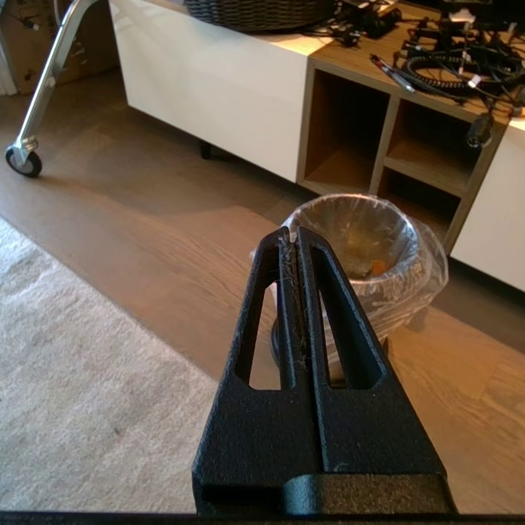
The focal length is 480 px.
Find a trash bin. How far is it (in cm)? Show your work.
Location: (386, 245)
Edges: (328, 195), (424, 307)
Size in the image = sqrt((424 - 328)^2 + (307 - 195)^2) = 148 px
True size: about 24.0 cm
Depth = focal length * true size / size in the image = 480 * 24.0 / 148 = 77.8 cm
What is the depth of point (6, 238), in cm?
117.5
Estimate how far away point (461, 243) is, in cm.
94.1
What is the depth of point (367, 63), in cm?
88.2
